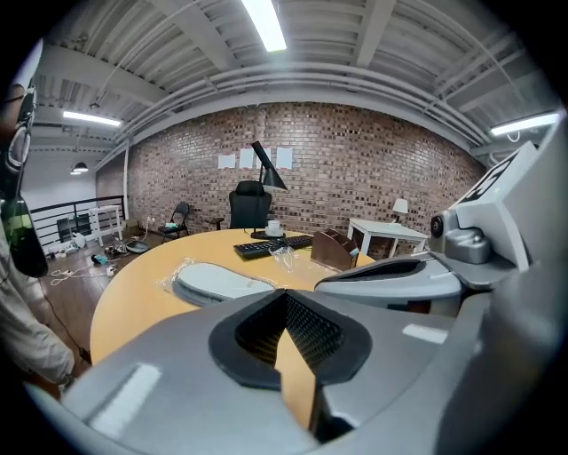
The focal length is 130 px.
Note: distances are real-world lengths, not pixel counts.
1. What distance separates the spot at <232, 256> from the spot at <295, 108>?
In the real scene, the spot at <232, 256> and the spot at <295, 108> are separated by 2.06 m, point to point.
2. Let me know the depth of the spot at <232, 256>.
From where the picture was taken, the spot at <232, 256> is about 0.50 m away.
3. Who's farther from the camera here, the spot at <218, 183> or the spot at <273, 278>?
When the spot at <218, 183> and the spot at <273, 278> are compared by camera distance, the farther is the spot at <218, 183>.
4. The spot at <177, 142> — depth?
By my estimate, the spot at <177, 142> is 1.87 m from the camera.
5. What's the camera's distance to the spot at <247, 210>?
The camera is separated from the spot at <247, 210> by 1.54 m.
